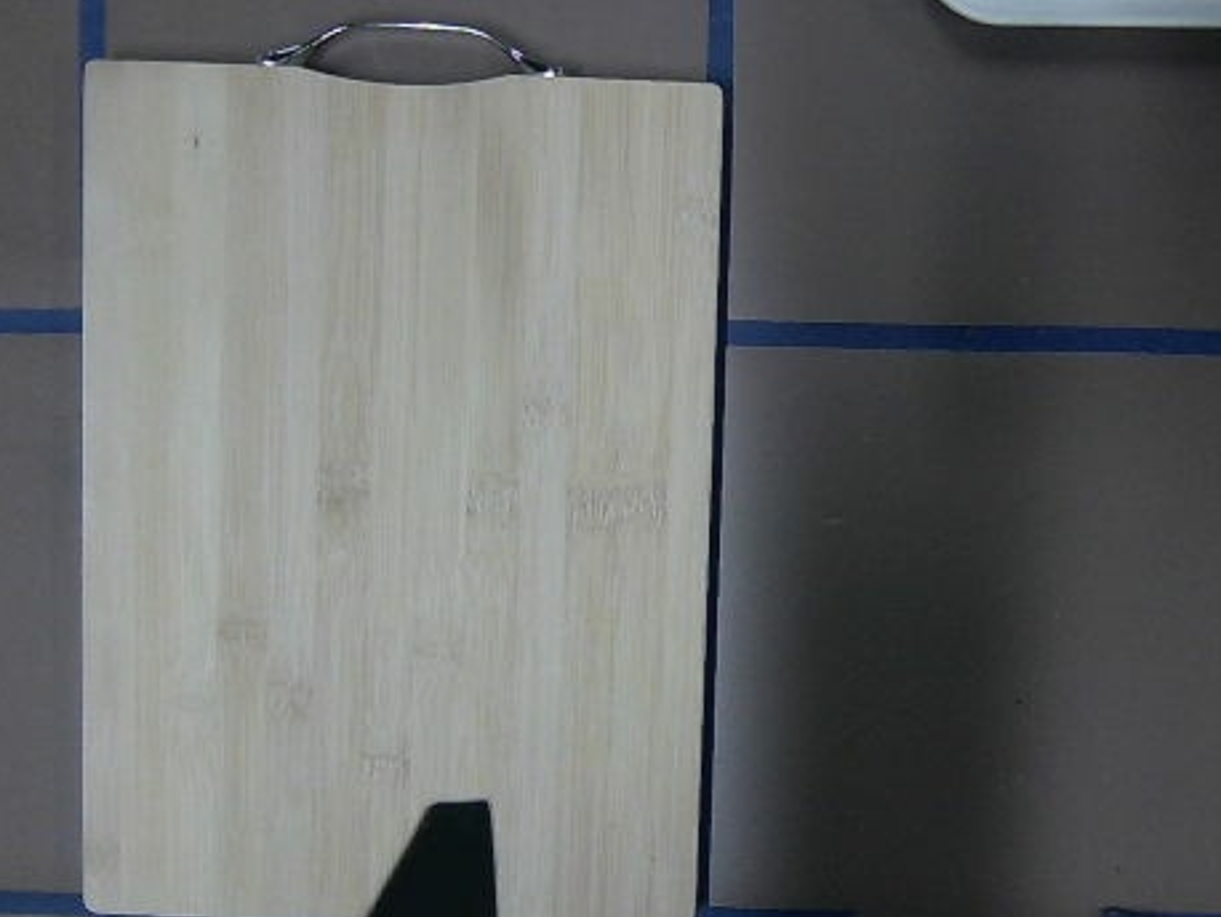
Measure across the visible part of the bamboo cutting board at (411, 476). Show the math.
True size ≈ 23.8 cm
Endpoints: (83, 469), (709, 483)
Size in the image = √((709 − 83)² + (483 − 469)²) = 626 px
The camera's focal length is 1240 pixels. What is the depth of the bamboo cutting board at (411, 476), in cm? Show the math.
Depth = focal length × true size / size in the image = 1240 × 23.8 / 626 = 47.1 cm
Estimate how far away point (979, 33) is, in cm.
47.5
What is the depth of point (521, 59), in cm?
47.2
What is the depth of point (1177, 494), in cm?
48.9
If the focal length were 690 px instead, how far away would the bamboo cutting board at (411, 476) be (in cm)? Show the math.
Depth = focal length × true size / size in the image = 690 × 23.8 / 626 = 26.2 cm
